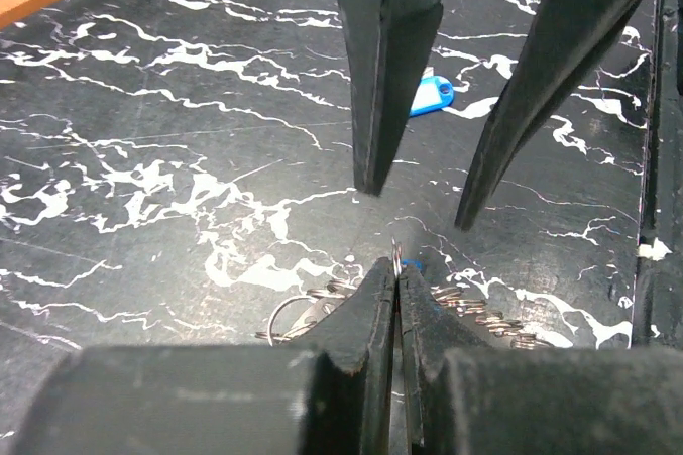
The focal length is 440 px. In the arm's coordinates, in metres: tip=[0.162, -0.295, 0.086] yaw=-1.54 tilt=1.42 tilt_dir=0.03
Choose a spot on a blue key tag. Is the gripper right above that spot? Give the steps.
Blue key tag: pixel (431, 94)
Where the gripper would land: (394, 331)
Error right in the image ≈ 0.023 m
Error up in the image ≈ 0.150 m
Image right, in the arm's axes = (cos(yaw), sin(yaw)) = (cos(-1.54), sin(-1.54)) = (0.031, -1.000)
Image up, in the arm's axes = (-sin(yaw), cos(yaw)) = (1.000, 0.031)
Move = error right * image right + error up * image up = 0.023 * (0.031, -1.000) + 0.150 * (1.000, 0.031) = (0.151, -0.018) m
Target = tip + move = (0.162, -0.295) + (0.151, -0.018) = (0.313, -0.313) m
Length of the move = sqrt(0.151^2 + (-0.018)^2) = 0.152 m
Lined up (within 0.02 m)? 0.152 >= 0.02, so no
